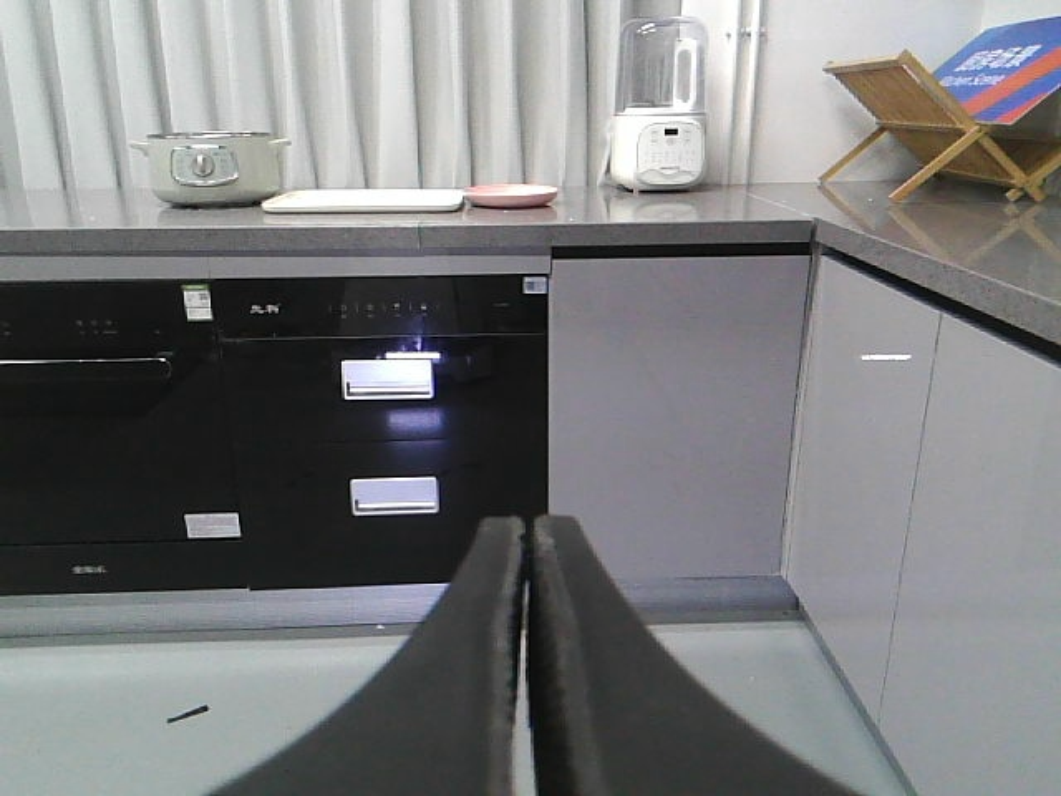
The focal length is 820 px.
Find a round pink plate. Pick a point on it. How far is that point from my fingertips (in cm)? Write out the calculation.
Where the fingertips would meet: pixel (532, 577), depth ≈ 12.0 cm
Round pink plate: pixel (509, 196), depth ≈ 159.2 cm
Forward = object depth − fingertip depth = 159.2 − 12.0 = 147.2 cm
Right of the fingertips ≈ -4.4 cm
Down from the fingertips ≈ -37.1 cm
Total distance = √(forward² + right² + down²) = √(147.2² + (-4.4)² + (-37.1)²) = 151.9 cm
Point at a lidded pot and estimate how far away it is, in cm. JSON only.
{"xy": [206, 165], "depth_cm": 159.5}
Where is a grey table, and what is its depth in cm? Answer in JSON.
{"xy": [663, 213], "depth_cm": 154.0}
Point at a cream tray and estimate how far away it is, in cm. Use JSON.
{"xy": [363, 199], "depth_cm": 169.2}
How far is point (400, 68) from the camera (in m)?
1.924
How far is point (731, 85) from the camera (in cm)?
196.1
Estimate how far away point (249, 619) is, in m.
1.609
